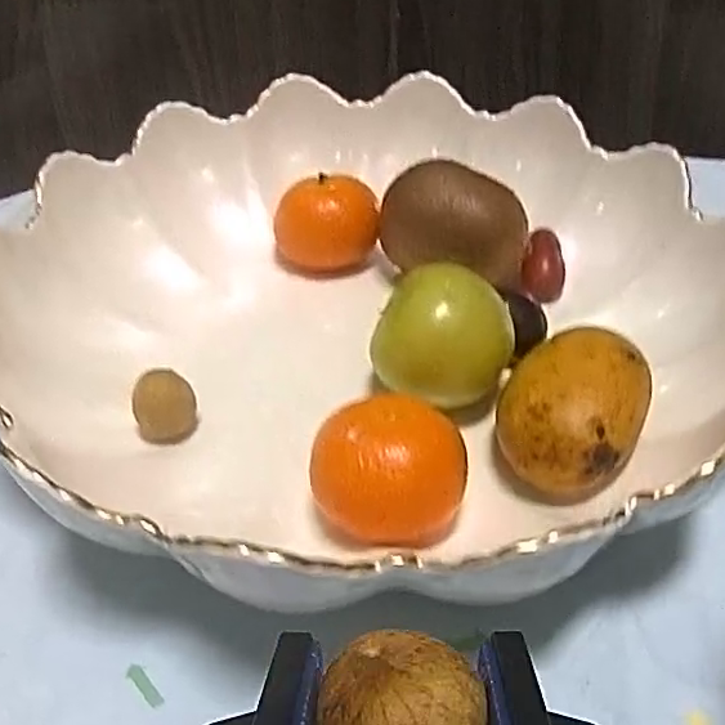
Q1. The green apple is how far from the camera?
A1. About 24.7cm

Q2. The round brown fruit located at (404, 703) is how far from the camera?
A2. About 10.2cm

Q3. The bowl is how far from the camera?
A3. About 31.1cm

Q4. The round tan fruit located at (576, 401) is how far from the camera?
A4. About 22.5cm

Q5. I'm curious how wide the round tan fruit located at (576, 401) is.
A5. About 4.3cm

Q6. The round brown fruit located at (404, 703) is how far from the green apple located at (441, 338)?
A6. About 16.2cm

